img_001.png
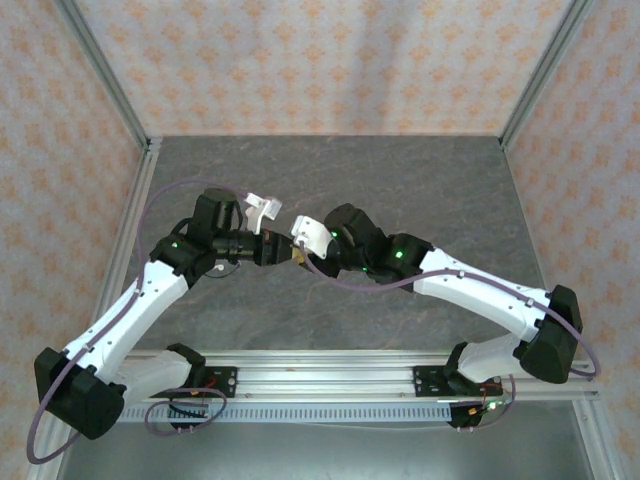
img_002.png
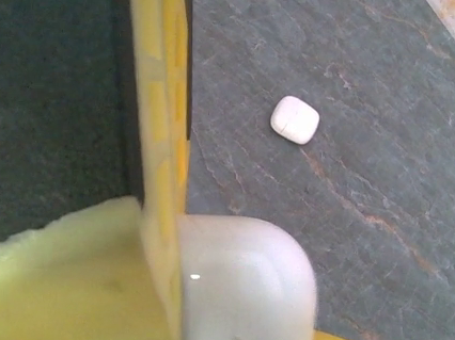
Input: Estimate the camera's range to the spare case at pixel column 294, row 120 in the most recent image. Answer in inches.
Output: The spare case at pixel column 294, row 120 in the most recent image sits about 15.9 in away.
